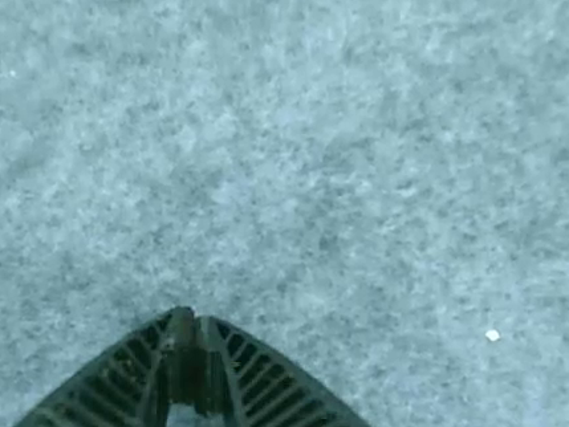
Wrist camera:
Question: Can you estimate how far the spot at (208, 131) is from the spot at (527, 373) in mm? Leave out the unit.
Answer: 82

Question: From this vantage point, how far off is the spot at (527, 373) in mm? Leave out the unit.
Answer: 126

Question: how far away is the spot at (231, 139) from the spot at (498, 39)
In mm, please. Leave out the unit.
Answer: 59

